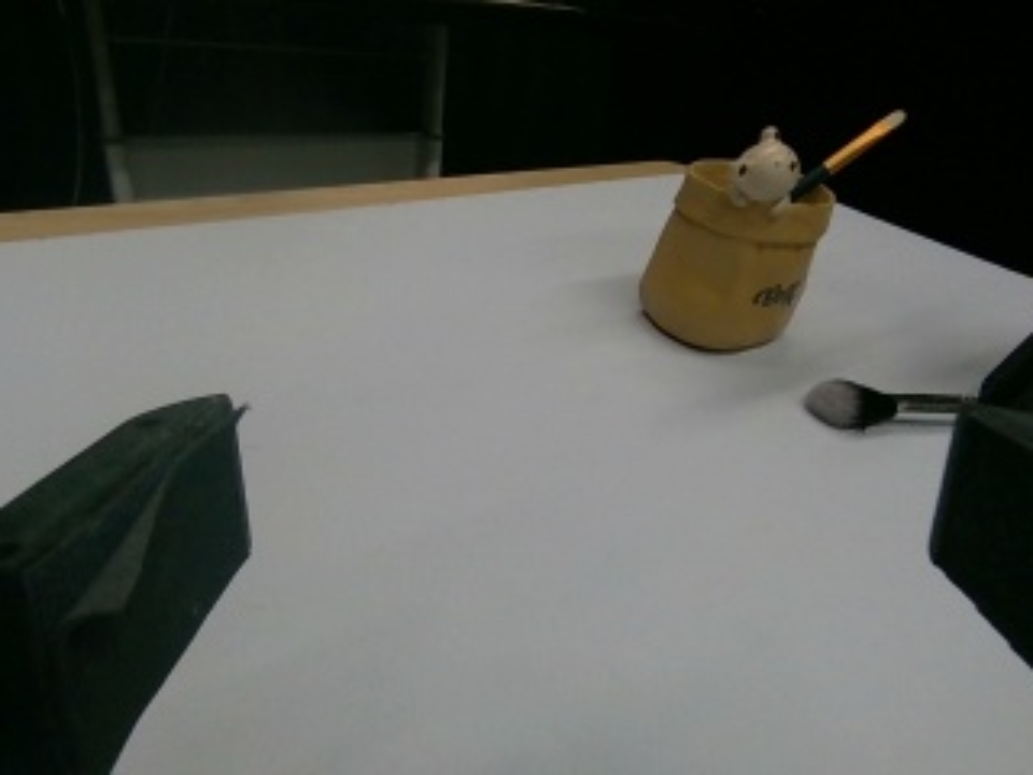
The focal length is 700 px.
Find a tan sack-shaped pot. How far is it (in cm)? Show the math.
Location: (724, 282)
Endpoints: (662, 231), (805, 284)
Size in pixels = √((805 - 662)² + (284 - 231)²) = 153 px
Physical size ≈ 7.5 cm
Distance from the camera = focal length · physical size / size in pixels = 700 · 7.5 / 153 = 34.3 cm
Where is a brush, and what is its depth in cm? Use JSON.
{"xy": [847, 405], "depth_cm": 31.4}
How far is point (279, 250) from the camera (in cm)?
39.4
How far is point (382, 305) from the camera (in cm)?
35.7
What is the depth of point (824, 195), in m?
0.35
